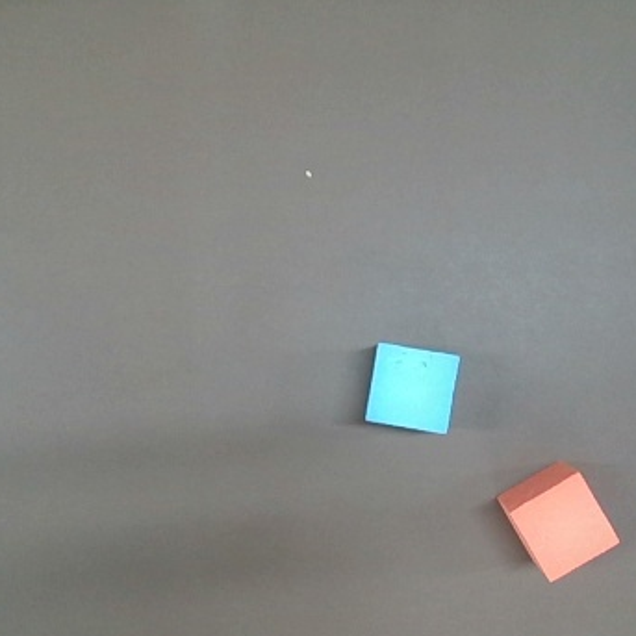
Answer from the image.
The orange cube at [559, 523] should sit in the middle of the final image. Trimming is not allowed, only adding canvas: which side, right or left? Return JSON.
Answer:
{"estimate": "right"}
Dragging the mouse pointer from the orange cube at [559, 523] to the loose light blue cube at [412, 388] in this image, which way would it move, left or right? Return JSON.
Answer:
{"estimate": "left"}
